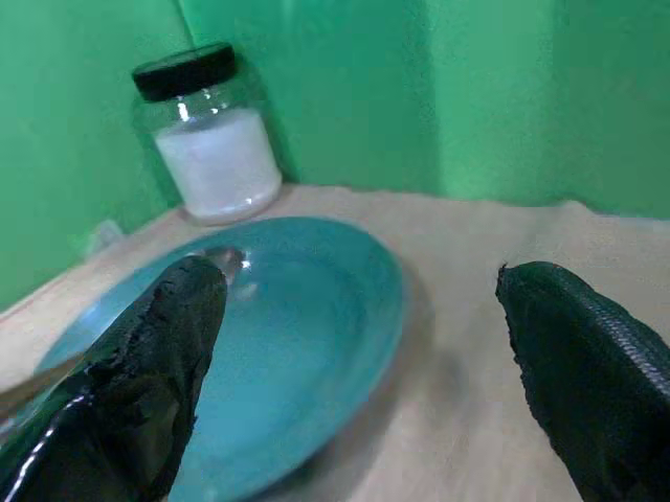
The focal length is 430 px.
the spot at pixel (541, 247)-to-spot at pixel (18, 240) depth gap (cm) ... 10.2
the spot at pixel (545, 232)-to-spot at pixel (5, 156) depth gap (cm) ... 7.3
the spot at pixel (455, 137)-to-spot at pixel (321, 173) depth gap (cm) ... 10.9
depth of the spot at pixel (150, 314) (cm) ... 7.1
